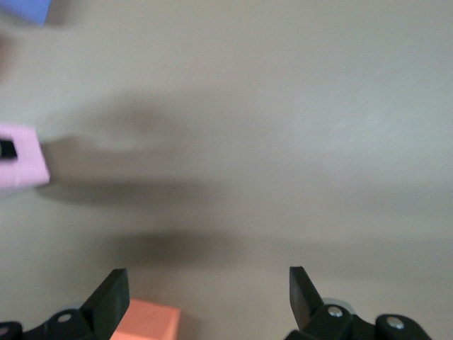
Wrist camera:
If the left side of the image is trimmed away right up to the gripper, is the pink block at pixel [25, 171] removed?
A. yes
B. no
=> A
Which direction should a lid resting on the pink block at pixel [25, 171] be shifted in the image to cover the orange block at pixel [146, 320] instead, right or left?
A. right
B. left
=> A
